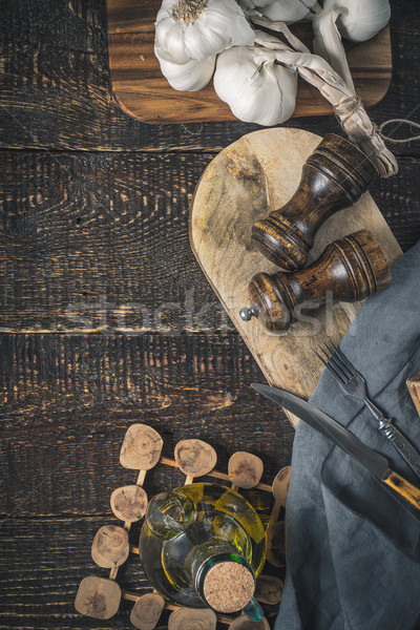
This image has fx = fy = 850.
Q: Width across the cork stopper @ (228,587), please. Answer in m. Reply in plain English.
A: The breadth of the cork stopper @ (228,587) is about 0.03 m.
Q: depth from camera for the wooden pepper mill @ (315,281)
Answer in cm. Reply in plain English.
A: The wooden pepper mill @ (315,281) is at a depth of 62 cm.
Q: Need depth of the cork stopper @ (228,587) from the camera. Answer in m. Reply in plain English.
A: The cork stopper @ (228,587) sits 0.55 m from the camera.
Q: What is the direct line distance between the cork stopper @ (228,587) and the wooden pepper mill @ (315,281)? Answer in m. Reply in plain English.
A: Between the cork stopper @ (228,587) and the wooden pepper mill @ (315,281), the distance is 0.22 m.
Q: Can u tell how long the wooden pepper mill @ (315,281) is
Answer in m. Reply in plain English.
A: A ruler laid along the wooden pepper mill @ (315,281) would read about 0.11 m.
